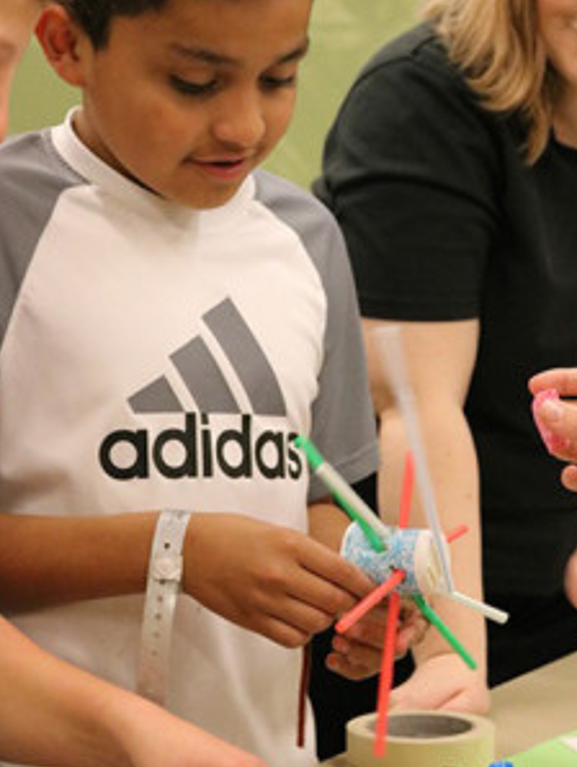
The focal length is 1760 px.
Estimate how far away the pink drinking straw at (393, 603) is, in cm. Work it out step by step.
Edges: (412, 458), (377, 754)
True size ≈ 21.0 cm
Apparent size = √((412 − 377)² + (754 − 458)²) = 298 px
Distance from the camera = focal length × true size / apparent size = 1760 × 21.0 / 298 = 124.0 cm
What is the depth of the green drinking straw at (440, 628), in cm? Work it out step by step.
Edges: (414, 597), (475, 669)
True size ≈ 6.9 cm
Apparent size = √((475 − 414)² + (669 − 597)²) = 94 px
Distance from the camera = focal length × true size / apparent size = 1760 × 6.9 / 94 = 129.2 cm
